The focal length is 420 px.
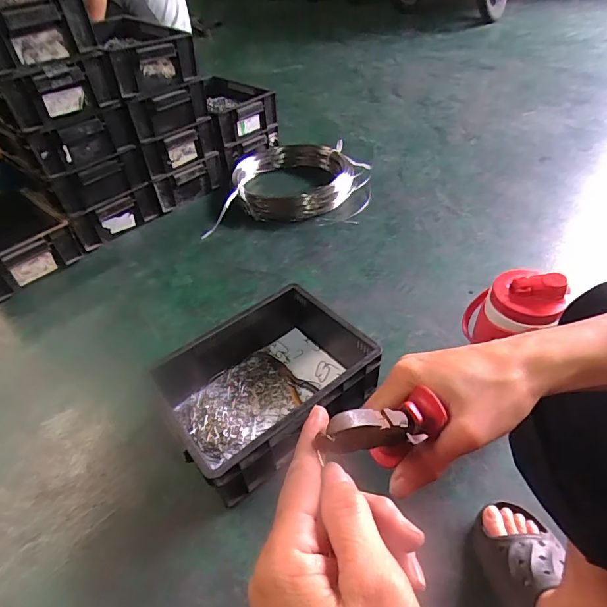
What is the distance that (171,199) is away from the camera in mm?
1309

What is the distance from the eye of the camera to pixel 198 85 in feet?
3.929

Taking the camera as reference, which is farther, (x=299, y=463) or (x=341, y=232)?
(x=341, y=232)

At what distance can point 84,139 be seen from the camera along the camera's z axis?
104.9 cm

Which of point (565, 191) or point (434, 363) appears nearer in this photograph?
point (434, 363)

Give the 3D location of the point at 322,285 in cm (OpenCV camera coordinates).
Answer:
(4.6, -4.4, 101.9)

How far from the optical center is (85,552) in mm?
613

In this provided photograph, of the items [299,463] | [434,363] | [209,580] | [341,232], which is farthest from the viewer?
[341,232]

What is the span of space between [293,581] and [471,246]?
1.058 m

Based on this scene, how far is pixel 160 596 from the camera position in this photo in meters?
0.559

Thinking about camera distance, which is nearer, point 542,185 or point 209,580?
point 209,580

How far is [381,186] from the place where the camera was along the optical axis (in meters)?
1.289

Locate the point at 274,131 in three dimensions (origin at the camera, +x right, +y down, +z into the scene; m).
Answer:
(-0.099, -0.592, 1.451)

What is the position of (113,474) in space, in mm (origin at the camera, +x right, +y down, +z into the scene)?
(-320, 288, 707)

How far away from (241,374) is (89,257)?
64.9 cm

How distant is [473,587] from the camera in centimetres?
53.4

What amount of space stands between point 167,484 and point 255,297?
462 mm

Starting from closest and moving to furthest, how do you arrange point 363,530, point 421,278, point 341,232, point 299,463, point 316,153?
1. point 363,530
2. point 299,463
3. point 421,278
4. point 341,232
5. point 316,153

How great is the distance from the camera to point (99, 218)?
45.95 inches

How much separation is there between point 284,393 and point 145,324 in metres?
0.395

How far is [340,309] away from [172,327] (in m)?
0.386

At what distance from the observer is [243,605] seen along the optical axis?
1.797ft

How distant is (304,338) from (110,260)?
671mm
